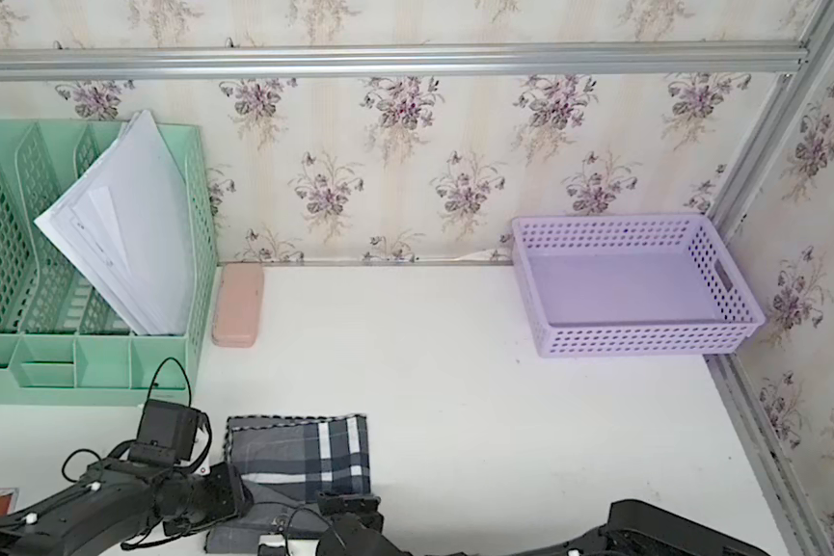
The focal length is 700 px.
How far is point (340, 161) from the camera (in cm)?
113.1
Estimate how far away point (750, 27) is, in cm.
95.8
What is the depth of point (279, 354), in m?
1.110
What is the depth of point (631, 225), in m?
1.207
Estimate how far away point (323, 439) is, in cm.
100.1
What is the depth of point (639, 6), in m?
0.948
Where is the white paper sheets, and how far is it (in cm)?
(126, 222), 96.6 cm
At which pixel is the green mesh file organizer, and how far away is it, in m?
(41, 330), 1.095 m
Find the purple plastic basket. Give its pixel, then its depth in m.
(658, 282), 1.181 m
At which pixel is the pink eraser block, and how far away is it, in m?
(238, 297), 1.181 m
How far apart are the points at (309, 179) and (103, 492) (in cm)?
68.7
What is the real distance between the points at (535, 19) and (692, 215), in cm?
47.7
